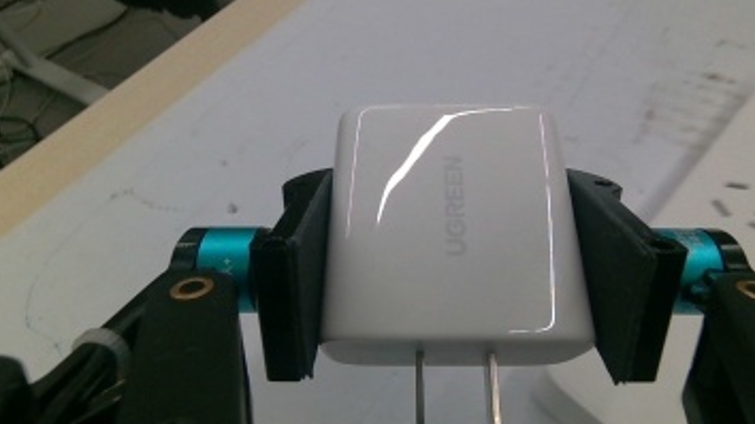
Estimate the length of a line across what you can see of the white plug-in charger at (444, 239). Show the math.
True size: about 4.6 cm
Endpoints: (331, 239), (576, 239)
Size in pixels = 576 - 331 = 245 px
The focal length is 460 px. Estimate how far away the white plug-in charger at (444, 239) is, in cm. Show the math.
Distance = focal length * true size / size in pixels = 460 * 4.6 / 245 = 8.6 cm
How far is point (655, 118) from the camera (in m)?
0.241
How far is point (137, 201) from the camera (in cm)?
24.1
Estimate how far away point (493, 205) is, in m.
0.088
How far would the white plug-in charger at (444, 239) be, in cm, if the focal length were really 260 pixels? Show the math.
Distance = focal length * true size / size in pixels = 260 * 4.6 / 245 = 4.9 cm
